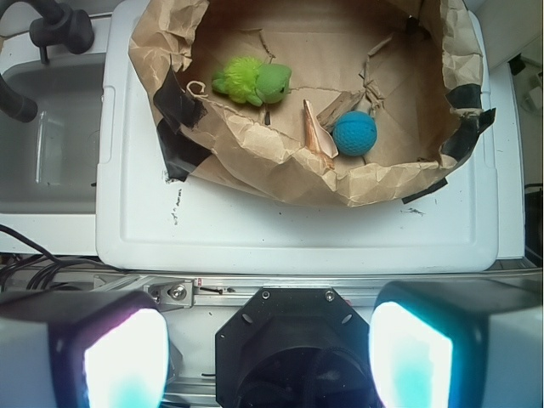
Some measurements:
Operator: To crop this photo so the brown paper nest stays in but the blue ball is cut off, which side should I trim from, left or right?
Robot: right
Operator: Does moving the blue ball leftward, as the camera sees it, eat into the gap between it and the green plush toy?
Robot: yes
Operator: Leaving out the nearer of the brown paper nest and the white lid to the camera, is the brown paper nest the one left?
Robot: no
